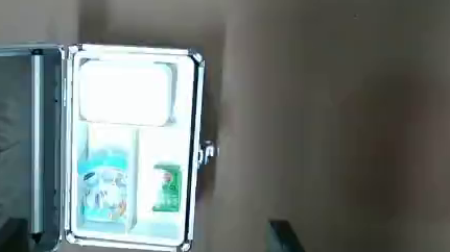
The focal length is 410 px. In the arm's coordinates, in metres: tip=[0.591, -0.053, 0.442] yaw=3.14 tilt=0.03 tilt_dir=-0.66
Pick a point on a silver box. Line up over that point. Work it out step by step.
Silver box: at (132, 144)
Spot straight below the gripper: (176, 106)
Gap right in the picture ≈ -0.057 m
Gap up in the picture ≈ -0.049 m
Picture right, in the arm's axes = (cos(yaw), sin(yaw)) = (cos(3.14), sin(3.14)) = (-1.000, 0.002)
Picture up, in the arm's axes = (-sin(yaw), cos(yaw)) = (-0.002, -1.000)
Move = gap right * picture right + gap up * picture up = -0.057 * (-1.000, 0.002) + (-0.049) * (-0.002, -1.000) = (0.057, 0.049) m
New position = tip + move = (0.591, -0.053) + (0.057, 0.049) = (0.648, -0.004) m
Length of the move = sqrt(0.057^2 + 0.049^2) = 0.075 m
Lined up to begin with (within 0.02 m)? 0.075 >= 0.02, so no
